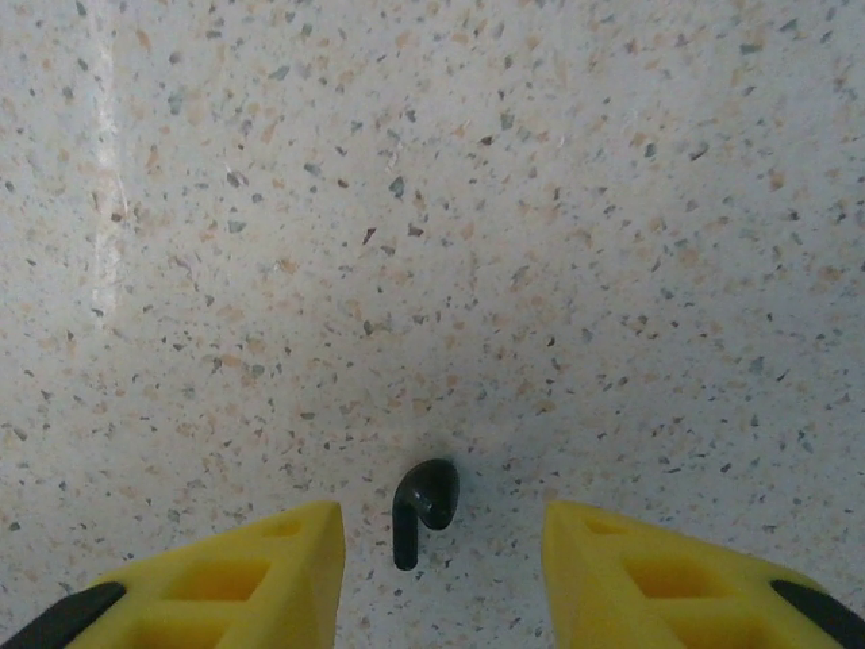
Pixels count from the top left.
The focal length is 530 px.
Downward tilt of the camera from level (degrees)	76
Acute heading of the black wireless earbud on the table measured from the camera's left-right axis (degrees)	64
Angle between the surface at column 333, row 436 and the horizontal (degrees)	0
